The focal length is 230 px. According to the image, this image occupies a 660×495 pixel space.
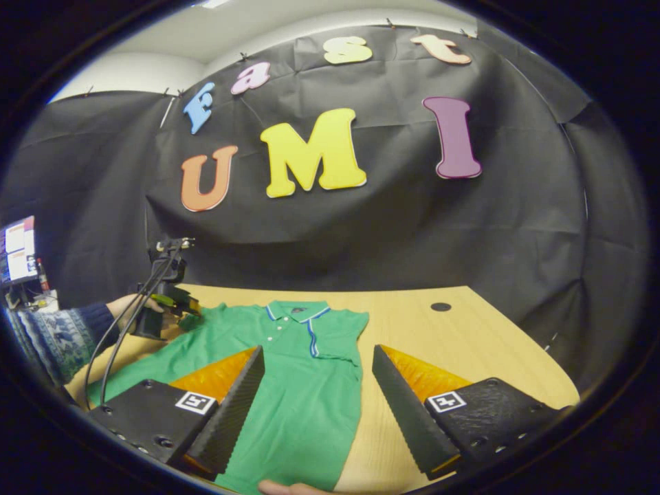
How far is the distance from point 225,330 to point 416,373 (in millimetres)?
453

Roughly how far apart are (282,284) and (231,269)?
0.23 metres

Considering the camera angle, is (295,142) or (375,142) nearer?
(375,142)

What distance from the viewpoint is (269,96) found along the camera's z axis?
26.32 inches

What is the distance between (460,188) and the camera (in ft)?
1.73

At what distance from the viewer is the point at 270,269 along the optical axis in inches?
29.72

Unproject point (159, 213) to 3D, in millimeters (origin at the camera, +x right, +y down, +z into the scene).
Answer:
(-841, -201, 837)

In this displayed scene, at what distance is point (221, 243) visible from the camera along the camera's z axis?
77.9 centimetres

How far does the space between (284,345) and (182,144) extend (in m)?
1.12

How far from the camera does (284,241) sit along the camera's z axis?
0.71 m

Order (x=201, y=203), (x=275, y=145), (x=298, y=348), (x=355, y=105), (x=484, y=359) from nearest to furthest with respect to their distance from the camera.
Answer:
1. (x=484, y=359)
2. (x=298, y=348)
3. (x=355, y=105)
4. (x=275, y=145)
5. (x=201, y=203)

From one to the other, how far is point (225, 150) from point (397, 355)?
0.96m

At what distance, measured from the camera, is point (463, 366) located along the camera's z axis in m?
0.26

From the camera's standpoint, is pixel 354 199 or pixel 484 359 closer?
pixel 484 359

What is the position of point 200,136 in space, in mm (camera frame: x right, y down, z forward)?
(-605, -609, 785)

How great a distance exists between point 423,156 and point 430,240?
0.906 ft

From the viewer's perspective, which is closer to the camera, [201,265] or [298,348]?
[298,348]

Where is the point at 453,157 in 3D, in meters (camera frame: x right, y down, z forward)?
(0.351, -0.291, 0.502)

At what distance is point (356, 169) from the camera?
2.011ft

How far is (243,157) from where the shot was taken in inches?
28.92

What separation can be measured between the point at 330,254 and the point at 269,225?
0.774ft

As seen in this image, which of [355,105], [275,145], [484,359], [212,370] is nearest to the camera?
[212,370]

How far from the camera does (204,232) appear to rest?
789mm
